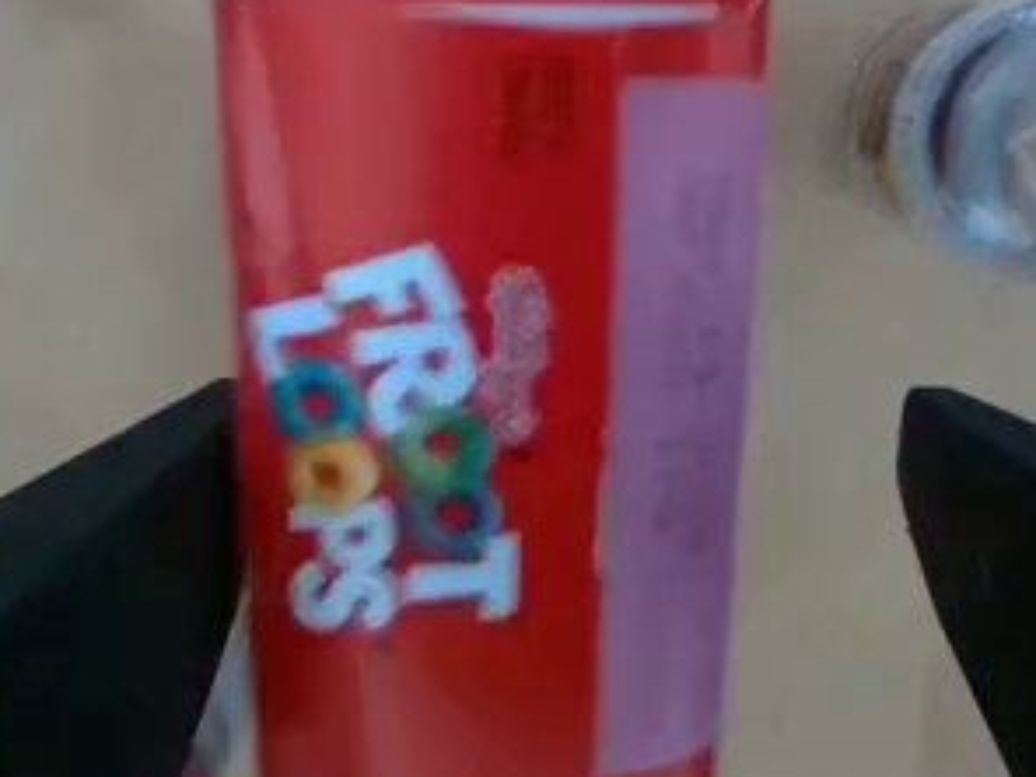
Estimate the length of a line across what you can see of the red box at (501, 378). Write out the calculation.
Actual span ≈ 3.8 cm
Edges: (246, 378), (747, 378)
Span in pixels = 747 - 246 = 501 px
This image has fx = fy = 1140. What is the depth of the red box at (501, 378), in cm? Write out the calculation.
Distance = focal length · actual span / span in pixels = 1140 · 3.8 / 501 = 8.6 cm
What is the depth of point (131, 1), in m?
0.200
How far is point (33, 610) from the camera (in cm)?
6.5
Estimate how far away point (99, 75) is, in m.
0.202
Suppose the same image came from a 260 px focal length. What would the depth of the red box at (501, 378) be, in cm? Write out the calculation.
Distance = focal length · actual span / span in pixels = 260 · 3.8 / 501 = 2.0 cm
